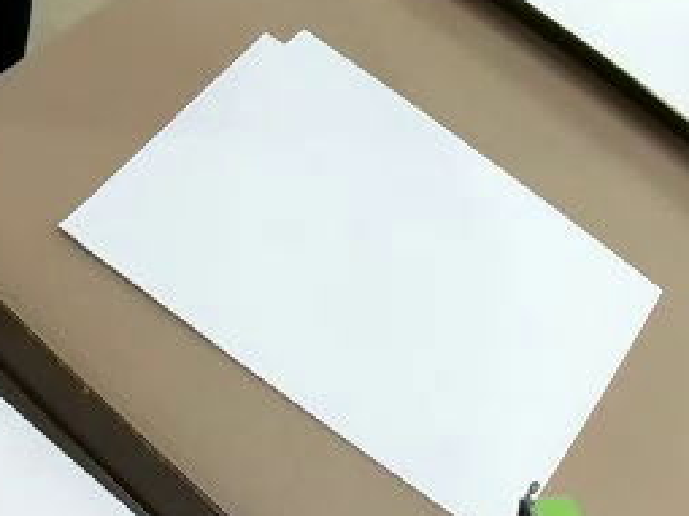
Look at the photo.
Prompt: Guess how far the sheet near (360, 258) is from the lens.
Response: Approximately 562 millimetres

